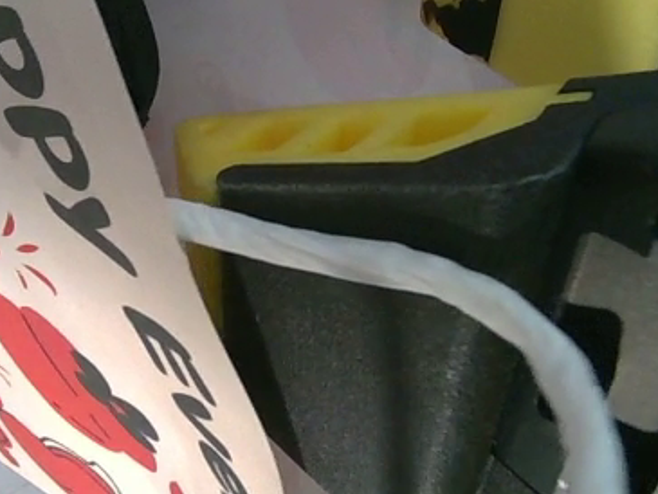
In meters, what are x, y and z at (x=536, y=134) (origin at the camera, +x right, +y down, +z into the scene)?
(0.019, -0.011, 0.069)

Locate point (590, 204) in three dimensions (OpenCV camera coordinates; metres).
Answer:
(0.022, -0.004, 0.065)

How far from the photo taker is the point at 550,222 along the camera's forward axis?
65 mm

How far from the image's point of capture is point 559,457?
0.258ft

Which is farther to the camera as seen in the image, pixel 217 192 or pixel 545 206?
pixel 217 192

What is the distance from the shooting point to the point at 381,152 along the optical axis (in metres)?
0.077

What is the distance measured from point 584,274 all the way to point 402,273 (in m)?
0.017

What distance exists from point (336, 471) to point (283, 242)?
0.123 feet

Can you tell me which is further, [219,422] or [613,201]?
[219,422]

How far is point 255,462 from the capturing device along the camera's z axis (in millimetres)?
97

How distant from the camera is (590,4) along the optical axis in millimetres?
167

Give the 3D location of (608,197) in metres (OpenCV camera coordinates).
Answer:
(0.023, -0.004, 0.064)

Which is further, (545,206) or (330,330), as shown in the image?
(330,330)

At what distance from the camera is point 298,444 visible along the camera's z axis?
0.100 metres

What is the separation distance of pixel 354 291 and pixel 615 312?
0.081 feet

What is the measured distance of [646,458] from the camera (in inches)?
3.03

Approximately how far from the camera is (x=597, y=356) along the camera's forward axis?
7.3cm

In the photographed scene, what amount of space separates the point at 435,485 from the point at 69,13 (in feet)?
0.223

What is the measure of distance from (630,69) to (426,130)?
0.108m

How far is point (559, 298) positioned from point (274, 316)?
0.034 metres

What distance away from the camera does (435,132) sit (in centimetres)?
8.0
